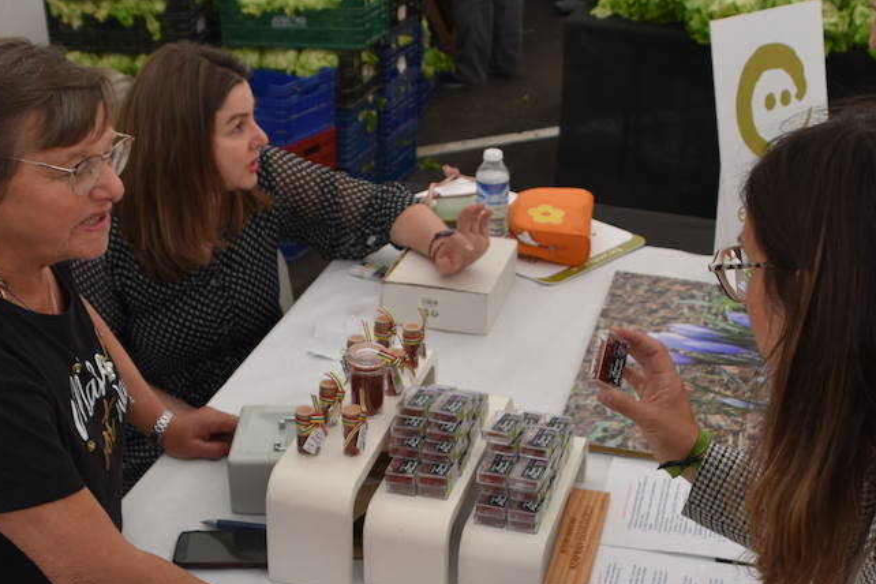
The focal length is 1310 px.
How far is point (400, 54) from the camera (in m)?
6.01
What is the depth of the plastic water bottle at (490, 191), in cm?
324.8
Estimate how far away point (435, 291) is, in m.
2.96
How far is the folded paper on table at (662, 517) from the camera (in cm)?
231.8
